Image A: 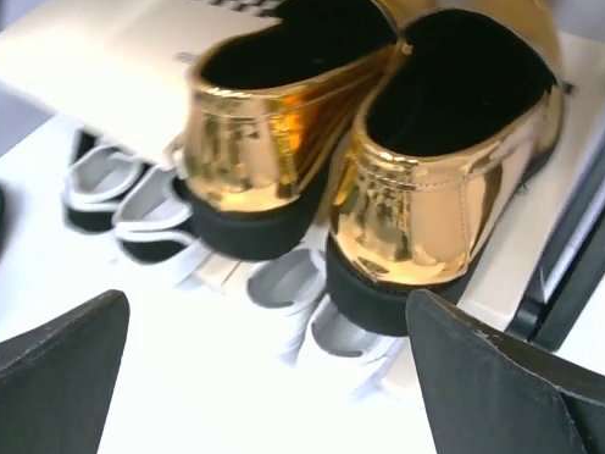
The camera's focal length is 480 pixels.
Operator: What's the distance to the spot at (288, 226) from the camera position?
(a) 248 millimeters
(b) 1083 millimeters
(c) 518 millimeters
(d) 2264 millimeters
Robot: (a) 248 millimeters
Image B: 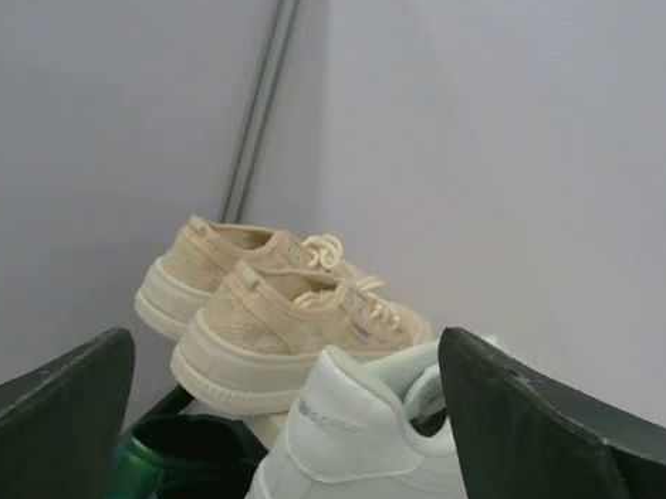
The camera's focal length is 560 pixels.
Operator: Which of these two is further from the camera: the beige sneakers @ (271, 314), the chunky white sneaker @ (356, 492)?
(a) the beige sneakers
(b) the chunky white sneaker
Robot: (a) the beige sneakers
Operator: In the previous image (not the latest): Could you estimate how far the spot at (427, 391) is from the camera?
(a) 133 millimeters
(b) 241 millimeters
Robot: (a) 133 millimeters
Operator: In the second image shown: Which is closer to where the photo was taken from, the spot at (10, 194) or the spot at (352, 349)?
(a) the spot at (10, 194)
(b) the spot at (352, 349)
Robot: (b) the spot at (352, 349)
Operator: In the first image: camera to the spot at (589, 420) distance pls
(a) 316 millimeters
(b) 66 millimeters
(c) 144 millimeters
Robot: (b) 66 millimeters
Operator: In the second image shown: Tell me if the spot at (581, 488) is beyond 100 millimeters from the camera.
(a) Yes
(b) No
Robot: (b) No
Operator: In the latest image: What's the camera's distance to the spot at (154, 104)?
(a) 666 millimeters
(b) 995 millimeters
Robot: (a) 666 millimeters
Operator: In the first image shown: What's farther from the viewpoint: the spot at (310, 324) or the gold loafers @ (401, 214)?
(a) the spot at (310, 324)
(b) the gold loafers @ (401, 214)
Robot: (a) the spot at (310, 324)
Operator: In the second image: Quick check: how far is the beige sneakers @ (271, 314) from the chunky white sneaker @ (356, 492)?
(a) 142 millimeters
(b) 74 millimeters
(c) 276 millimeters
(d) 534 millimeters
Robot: (a) 142 millimeters
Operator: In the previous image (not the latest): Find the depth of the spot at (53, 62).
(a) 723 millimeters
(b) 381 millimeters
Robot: (b) 381 millimeters
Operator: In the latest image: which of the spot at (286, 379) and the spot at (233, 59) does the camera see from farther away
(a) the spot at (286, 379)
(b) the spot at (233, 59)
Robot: (b) the spot at (233, 59)
